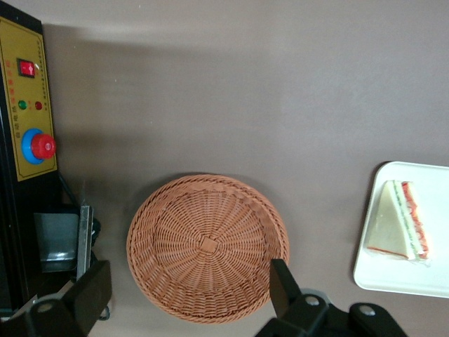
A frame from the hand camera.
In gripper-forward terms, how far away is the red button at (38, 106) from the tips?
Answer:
30.6 centimetres.
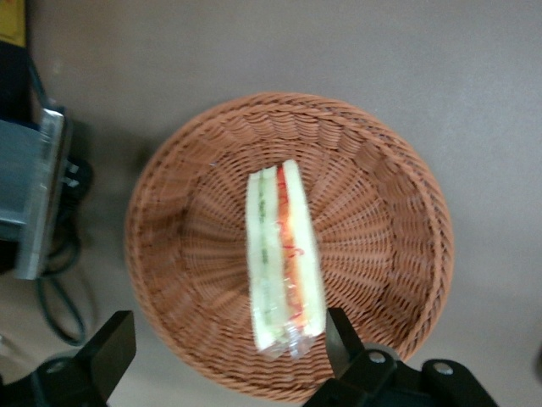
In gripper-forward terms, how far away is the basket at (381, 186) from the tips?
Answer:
14.6 centimetres.
